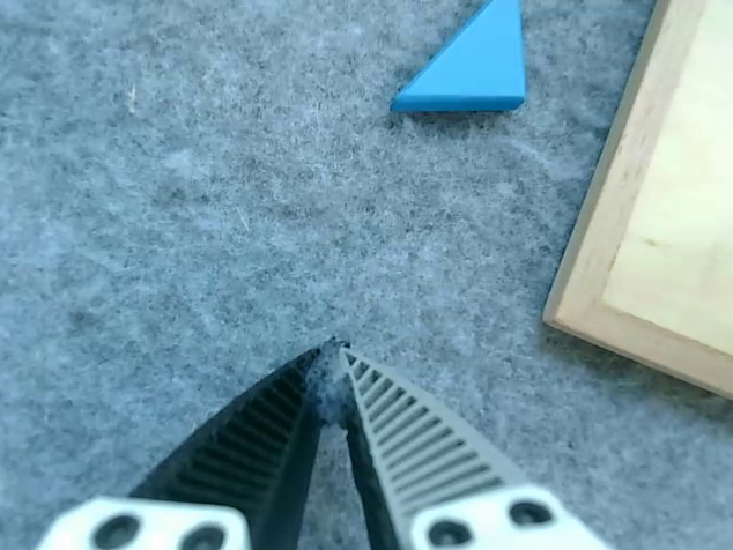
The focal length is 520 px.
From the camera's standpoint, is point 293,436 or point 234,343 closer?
point 293,436

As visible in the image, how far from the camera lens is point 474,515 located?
0.072 meters

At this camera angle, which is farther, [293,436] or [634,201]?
[634,201]

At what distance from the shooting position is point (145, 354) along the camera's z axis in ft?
0.416

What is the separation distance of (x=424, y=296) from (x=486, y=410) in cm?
3.3

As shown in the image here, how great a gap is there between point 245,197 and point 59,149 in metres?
0.047

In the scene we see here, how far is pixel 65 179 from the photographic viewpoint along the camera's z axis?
0.425 feet

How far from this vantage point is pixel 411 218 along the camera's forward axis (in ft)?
0.442

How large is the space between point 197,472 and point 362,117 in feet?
0.305

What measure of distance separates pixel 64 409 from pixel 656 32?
17.4 cm

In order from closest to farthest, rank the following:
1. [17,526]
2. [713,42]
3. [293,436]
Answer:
[293,436], [17,526], [713,42]

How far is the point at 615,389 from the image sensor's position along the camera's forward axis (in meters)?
0.134

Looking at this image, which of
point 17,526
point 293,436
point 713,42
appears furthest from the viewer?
point 713,42

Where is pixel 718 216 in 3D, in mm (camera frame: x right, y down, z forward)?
(93, -15, 138)

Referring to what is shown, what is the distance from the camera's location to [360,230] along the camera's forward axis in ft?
0.437

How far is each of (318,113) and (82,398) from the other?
0.296ft

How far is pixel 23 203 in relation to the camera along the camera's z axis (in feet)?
0.421

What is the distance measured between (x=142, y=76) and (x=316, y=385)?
3.51 inches

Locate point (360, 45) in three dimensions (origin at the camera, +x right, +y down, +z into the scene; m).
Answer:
(-0.002, -0.060, 0.138)

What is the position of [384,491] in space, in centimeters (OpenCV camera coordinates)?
(0.3, 3.4, 8.2)

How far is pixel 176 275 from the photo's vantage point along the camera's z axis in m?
0.129

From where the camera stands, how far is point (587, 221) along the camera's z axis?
130mm
